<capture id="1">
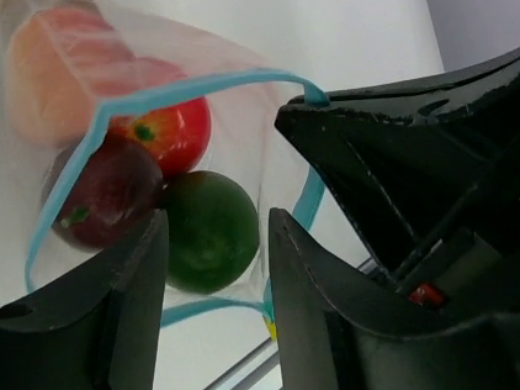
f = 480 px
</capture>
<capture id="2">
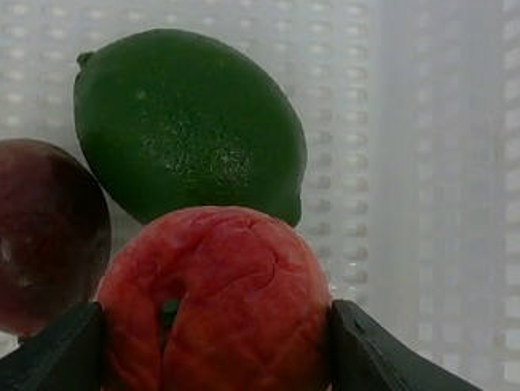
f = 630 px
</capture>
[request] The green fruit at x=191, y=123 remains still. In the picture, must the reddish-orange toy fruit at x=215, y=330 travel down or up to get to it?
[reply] Up.
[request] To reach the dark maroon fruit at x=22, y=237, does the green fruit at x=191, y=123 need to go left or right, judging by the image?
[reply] Left.
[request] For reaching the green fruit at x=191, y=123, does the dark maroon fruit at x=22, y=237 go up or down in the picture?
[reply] Up.
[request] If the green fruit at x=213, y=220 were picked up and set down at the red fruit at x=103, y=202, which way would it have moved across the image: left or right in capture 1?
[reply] Left.
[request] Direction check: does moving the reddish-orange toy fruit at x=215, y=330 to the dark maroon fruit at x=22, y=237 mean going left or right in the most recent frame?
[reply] Left.
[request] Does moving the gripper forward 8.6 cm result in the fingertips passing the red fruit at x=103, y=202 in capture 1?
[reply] Yes.
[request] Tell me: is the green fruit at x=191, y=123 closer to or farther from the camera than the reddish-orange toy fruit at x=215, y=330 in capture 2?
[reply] Farther.
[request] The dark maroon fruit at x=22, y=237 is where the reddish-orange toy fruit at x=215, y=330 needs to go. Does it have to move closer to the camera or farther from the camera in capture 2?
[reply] Farther.
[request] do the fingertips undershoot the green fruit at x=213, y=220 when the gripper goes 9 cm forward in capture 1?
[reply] No.
